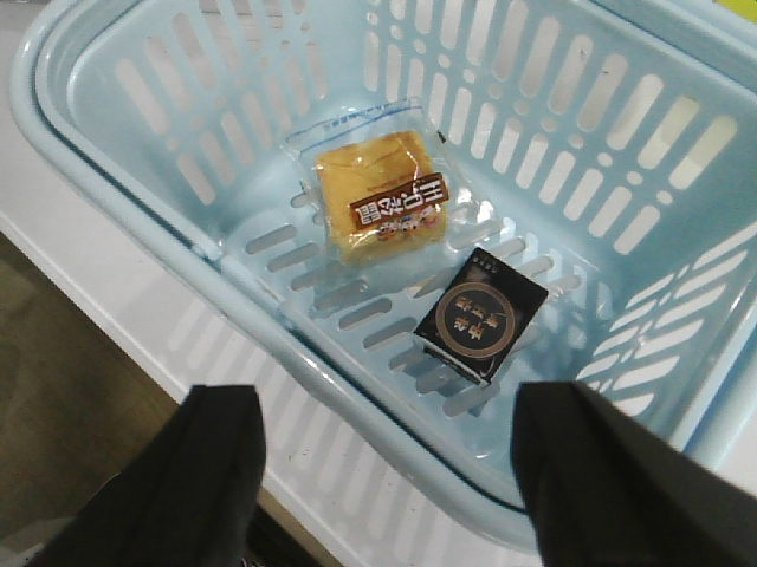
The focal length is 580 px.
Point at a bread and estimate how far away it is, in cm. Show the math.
Pixel: (379, 199)
Endpoints: (325, 211), (443, 180)
Apparent size = sqrt((443 - 325)^2 + (211 - 180)^2) = 122 px
Physical size: about 7.7 cm
Depth = focal length * physical size / apparent size = 580 * 7.7 / 122 = 36.6 cm
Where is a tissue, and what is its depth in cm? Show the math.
Pixel: (481, 320)
Endpoints: (447, 364), (511, 268)
Apparent size = sqrt((511 - 447)^2 + (364 - 268)^2) = 115 px
Physical size: about 7.4 cm
Depth = focal length * physical size / apparent size = 580 * 7.4 / 115 = 37.3 cm
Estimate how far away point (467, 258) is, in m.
0.41
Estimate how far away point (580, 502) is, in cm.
8.0
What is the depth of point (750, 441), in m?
0.36
